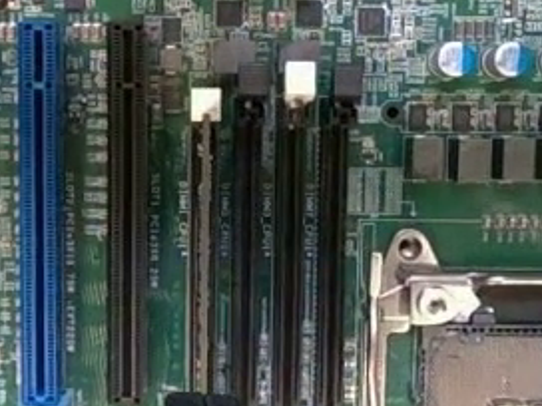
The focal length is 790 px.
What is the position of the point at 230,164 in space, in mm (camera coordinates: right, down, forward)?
(-10, -9, 187)

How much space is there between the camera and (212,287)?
0.190 m

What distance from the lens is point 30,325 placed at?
18.1 cm

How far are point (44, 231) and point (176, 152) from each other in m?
0.037

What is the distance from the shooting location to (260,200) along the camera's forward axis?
0.188 meters

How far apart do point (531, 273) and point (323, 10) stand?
7.9 centimetres

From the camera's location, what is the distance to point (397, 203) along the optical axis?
0.636ft

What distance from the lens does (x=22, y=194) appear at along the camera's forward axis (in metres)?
0.178

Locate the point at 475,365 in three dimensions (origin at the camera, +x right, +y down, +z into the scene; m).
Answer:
(0.048, 0.039, 0.198)

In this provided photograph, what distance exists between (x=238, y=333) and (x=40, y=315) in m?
0.047

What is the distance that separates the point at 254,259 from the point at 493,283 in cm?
5.7

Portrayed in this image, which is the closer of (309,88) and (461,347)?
(309,88)

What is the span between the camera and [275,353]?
0.192 meters

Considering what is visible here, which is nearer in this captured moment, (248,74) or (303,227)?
(248,74)

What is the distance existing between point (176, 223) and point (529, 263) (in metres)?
0.085

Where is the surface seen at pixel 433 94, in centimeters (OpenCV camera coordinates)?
(3.8, -2.6, 19.3)

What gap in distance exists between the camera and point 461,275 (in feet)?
0.639

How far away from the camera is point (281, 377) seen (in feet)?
0.633

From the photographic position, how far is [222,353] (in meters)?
0.191

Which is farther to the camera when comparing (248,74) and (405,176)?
(405,176)
